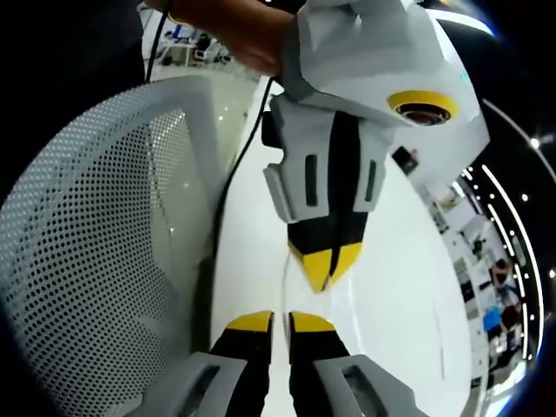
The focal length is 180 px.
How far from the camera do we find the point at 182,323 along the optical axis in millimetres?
144

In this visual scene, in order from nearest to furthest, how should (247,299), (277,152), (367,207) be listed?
(367,207)
(247,299)
(277,152)

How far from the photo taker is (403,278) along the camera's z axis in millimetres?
343

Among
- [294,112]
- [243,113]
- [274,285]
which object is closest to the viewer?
[294,112]

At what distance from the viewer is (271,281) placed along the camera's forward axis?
0.691 ft

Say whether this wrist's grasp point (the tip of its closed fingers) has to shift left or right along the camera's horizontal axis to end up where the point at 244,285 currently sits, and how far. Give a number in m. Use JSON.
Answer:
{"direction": "left", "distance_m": 0.049}

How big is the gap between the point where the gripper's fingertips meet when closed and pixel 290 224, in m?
0.06

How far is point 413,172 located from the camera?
205.1 cm

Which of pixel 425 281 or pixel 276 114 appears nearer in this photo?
pixel 276 114

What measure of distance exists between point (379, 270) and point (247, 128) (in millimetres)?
437

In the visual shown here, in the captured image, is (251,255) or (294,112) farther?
(251,255)

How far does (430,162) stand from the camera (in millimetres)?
1809

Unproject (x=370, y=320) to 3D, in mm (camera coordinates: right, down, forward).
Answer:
(147, 157, 237)

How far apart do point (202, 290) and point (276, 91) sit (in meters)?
0.99

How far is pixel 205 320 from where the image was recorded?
161 millimetres

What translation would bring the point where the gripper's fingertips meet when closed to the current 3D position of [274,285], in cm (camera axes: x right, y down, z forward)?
(-1.7, 2.0, 8.2)

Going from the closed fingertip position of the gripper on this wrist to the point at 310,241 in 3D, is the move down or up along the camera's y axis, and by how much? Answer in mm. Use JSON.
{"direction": "up", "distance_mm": 43}

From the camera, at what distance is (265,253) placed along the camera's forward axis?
0.23 m

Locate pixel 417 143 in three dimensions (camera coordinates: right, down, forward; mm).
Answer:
(1964, -1107, 1878)

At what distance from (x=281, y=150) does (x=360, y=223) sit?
33.2 cm

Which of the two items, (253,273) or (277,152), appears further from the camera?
(277,152)

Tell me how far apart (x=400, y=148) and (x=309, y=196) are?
2748 mm

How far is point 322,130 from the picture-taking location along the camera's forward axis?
0.08m

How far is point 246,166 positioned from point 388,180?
2.327 ft

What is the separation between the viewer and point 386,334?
23.1 cm

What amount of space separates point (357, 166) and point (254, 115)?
0.49m

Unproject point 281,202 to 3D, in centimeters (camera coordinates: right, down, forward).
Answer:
(0.1, -1.0, 9.8)
